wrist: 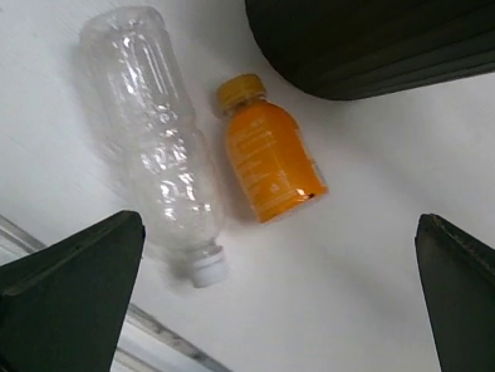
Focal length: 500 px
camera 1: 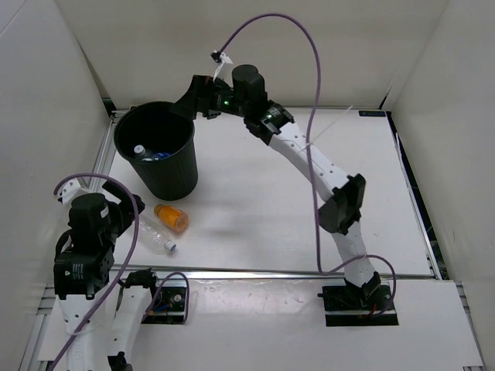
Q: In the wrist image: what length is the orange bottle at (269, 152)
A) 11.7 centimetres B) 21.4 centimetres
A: A)
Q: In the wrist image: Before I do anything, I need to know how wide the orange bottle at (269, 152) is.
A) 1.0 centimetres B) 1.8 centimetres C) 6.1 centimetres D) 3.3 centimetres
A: C)
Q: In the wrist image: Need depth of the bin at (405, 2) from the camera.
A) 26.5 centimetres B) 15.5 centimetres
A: A)
